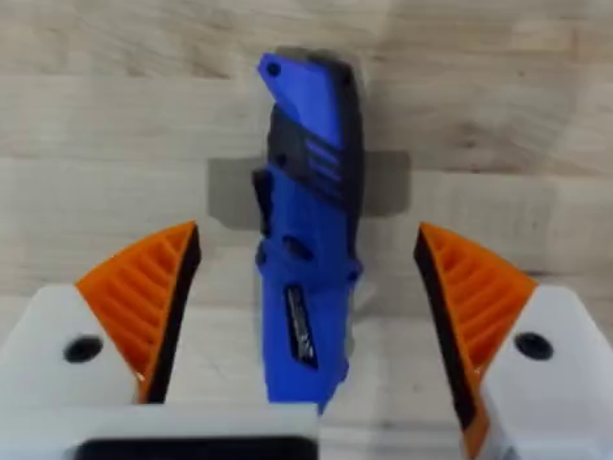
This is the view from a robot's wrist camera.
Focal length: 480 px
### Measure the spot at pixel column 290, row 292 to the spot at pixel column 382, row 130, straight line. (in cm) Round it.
~10 centimetres

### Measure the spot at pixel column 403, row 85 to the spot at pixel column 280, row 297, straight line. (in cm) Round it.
~13 centimetres

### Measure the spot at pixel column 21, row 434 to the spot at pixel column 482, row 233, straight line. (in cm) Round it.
~25 centimetres

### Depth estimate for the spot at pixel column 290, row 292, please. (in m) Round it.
0.25 metres, roughly.

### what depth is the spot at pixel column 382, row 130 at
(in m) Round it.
Estimated at 0.27 metres.

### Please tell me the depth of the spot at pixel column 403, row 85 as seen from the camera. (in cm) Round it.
Its depth is about 26 centimetres.

